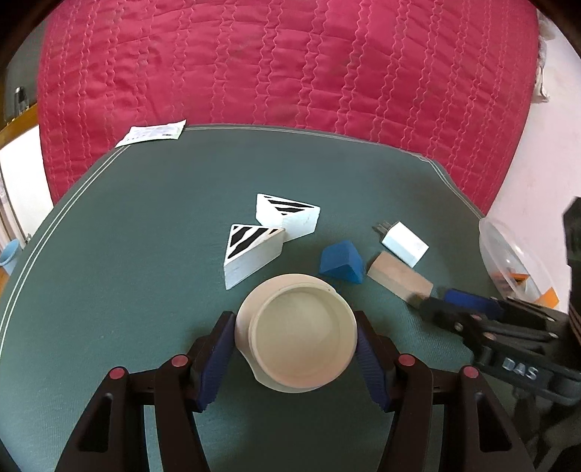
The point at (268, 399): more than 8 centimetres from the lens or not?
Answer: yes
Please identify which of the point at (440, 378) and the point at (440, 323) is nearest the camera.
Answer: the point at (440, 378)
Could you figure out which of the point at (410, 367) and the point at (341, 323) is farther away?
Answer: the point at (341, 323)
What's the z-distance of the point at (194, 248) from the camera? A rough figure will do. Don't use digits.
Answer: nineteen centimetres
